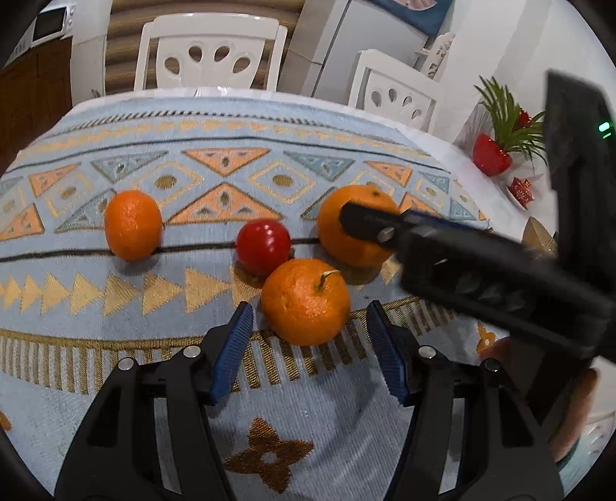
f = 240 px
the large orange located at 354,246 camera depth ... 14cm
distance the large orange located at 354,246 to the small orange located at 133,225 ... 13cm
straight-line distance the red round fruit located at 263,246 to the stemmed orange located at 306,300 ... 4cm
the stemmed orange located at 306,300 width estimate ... 4cm
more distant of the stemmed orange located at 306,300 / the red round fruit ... the red round fruit
